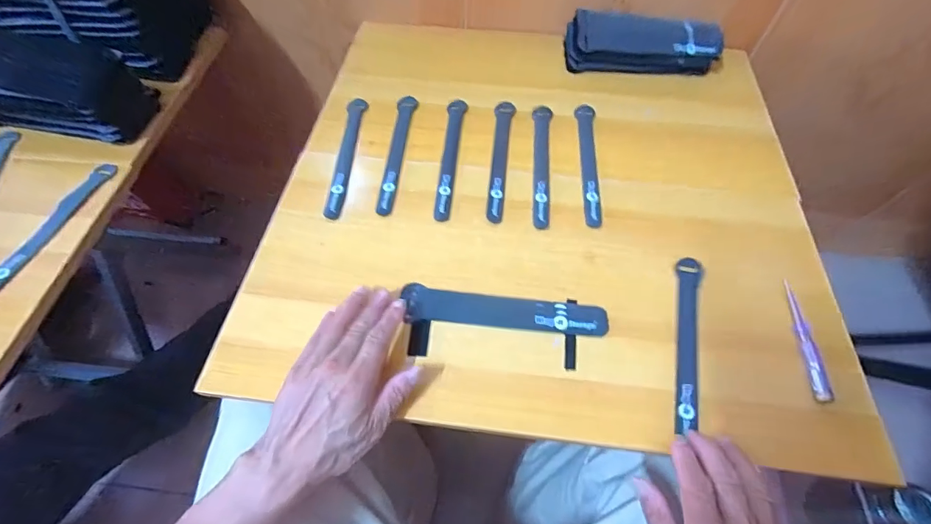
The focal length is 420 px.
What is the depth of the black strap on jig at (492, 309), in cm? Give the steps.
Edges: (404, 301), (607, 318)
Actual size ≈ 20.0 cm
Apparent size = √((607 - 404)² + (318 - 301)²) = 204 px
Distance = focal length · actual size / apparent size = 420 · 20.0 / 204 = 41.2 cm
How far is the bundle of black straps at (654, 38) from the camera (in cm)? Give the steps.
Edges: (564, 41), (724, 44)
Actual size ≈ 22.9 cm
Apparent size = √((724 - 564)² + (44 - 41)²) = 160 px
Distance = focal length · actual size / apparent size = 420 · 22.9 / 160 = 60.1 cm
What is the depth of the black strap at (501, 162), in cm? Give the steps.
Edges: (505, 102), (495, 223)
Actual size ≈ 15.1 cm
Apparent size = √((505 - 495)² + (223 - 102)²) = 121 px
Distance = focal length · actual size / apparent size = 420 · 15.1 / 121 = 52.4 cm
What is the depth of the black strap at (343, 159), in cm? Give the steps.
Edges: (359, 98), (330, 219)
Actual size ≈ 15.3 cm
Apparent size = √((359 - 330)² + (219 - 98)²) = 124 px
Distance = focal length · actual size / apparent size = 420 · 15.3 / 124 = 51.8 cm
